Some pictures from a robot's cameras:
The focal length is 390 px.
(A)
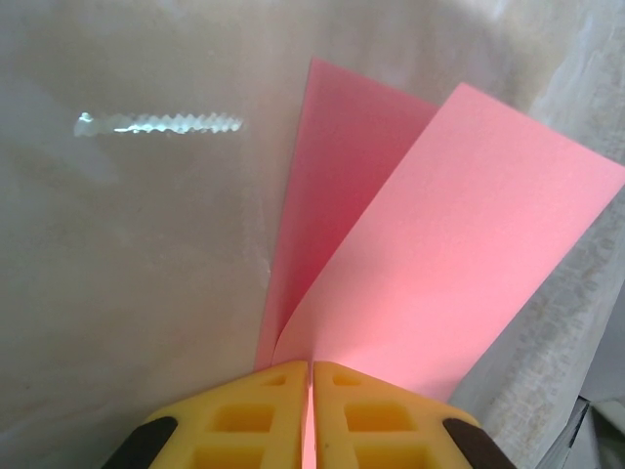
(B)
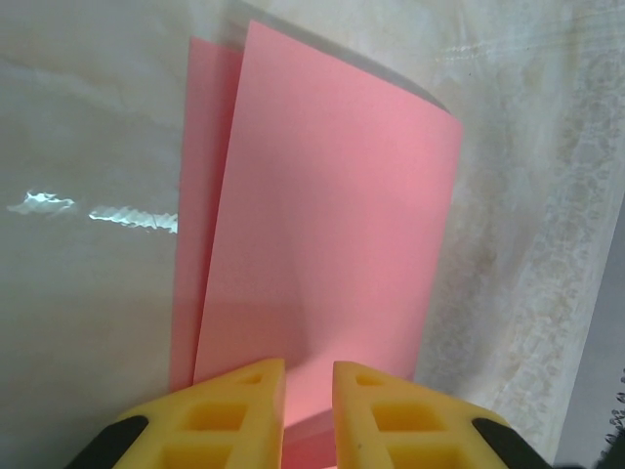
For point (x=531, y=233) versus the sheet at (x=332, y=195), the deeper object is point (x=531, y=233).
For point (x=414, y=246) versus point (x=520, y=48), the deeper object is point (x=520, y=48).
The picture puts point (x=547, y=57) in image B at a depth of 0.18 metres.
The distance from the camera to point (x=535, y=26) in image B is 0.17 metres.
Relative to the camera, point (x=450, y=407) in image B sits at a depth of 0.07 metres.
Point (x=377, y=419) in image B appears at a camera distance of 0.07 metres.
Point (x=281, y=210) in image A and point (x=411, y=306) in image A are 0.06 metres apart.
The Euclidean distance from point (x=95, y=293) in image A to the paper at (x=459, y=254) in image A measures 0.11 metres.
